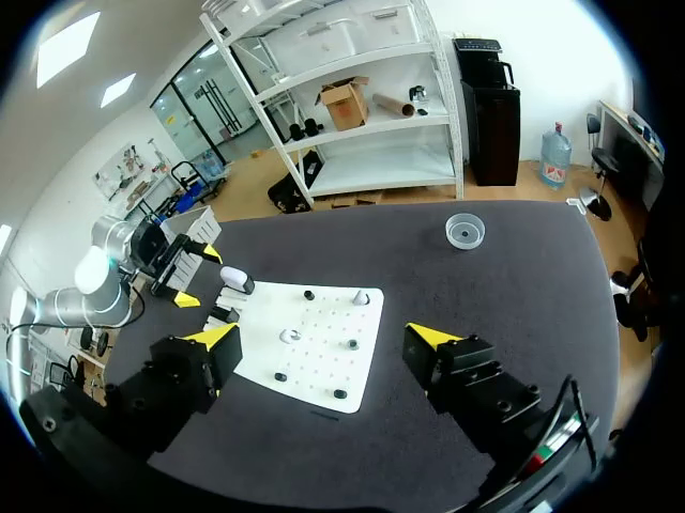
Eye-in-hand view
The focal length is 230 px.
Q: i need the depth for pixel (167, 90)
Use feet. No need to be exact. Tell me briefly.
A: Estimated at 8 feet.
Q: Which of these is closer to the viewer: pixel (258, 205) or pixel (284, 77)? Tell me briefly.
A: The nearer one is pixel (284, 77).
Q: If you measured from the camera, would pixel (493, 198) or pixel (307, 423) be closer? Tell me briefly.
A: Pixel (307, 423), I think.
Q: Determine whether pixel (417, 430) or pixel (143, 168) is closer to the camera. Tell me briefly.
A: Pixel (417, 430) is the nearer one.
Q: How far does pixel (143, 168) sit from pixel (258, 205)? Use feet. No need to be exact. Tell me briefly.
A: Roughly 10 feet in a straight line.
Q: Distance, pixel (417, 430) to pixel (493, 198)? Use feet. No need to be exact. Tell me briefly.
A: Best guess: 5 feet.
